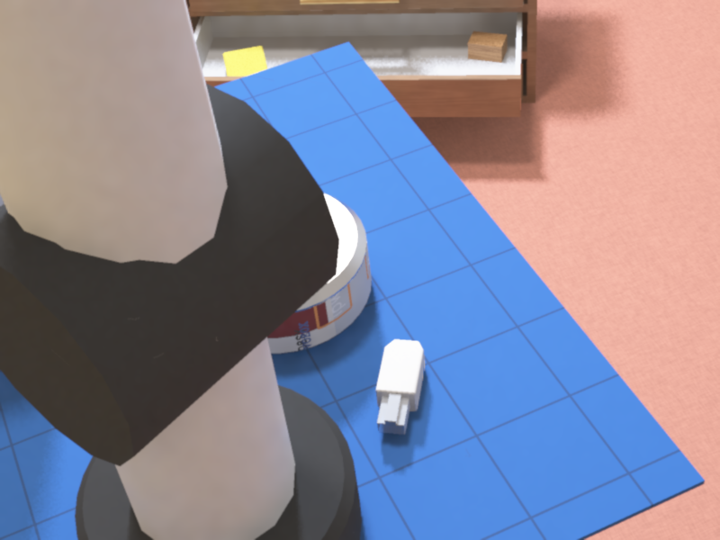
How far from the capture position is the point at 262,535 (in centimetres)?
43.9

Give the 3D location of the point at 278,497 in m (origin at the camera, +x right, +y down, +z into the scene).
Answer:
(-0.030, 0.084, 0.438)

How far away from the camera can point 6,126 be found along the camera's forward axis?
0.298 metres

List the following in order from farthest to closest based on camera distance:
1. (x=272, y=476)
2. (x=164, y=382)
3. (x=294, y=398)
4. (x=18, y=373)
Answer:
(x=294, y=398)
(x=272, y=476)
(x=18, y=373)
(x=164, y=382)

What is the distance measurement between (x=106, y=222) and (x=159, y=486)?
12.5 centimetres

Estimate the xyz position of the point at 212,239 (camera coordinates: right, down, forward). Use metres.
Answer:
(-0.043, -0.009, 0.342)

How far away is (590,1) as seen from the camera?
2.307 meters

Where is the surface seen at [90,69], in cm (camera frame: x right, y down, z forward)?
(-6.5, -4.9, 28.6)

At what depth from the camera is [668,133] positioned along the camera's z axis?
2008 millimetres

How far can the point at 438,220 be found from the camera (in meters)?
0.601

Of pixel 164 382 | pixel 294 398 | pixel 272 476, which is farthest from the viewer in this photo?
pixel 294 398

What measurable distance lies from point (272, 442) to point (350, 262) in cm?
13.7

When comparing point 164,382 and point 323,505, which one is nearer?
point 164,382

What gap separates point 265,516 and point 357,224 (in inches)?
6.62

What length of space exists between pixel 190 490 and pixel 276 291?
0.292ft

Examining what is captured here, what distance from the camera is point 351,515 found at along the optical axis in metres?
0.449

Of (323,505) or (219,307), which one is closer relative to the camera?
(219,307)

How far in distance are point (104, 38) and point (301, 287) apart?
0.382 feet

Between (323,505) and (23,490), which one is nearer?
(323,505)

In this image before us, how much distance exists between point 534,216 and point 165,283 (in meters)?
1.601

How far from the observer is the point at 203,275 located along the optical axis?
1.112ft

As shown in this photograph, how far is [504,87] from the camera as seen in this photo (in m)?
1.860

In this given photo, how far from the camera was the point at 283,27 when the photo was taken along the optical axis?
2.103 metres
